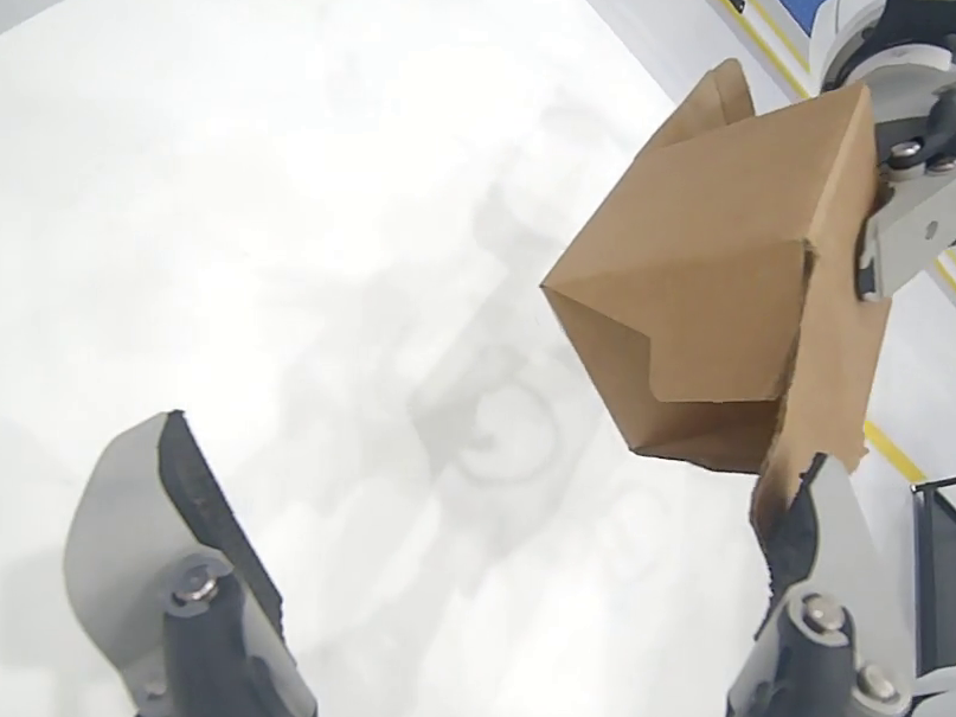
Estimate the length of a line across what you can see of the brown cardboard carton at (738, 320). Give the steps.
Physical span ≈ 12.1 cm
Edges: (639, 452), (873, 141)
Span in the image = sqrt((873 - 639)^2 + (452 - 141)^2) = 389 px
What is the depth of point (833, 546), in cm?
9.9
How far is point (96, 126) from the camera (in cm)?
23.5
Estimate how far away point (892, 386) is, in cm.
219.2
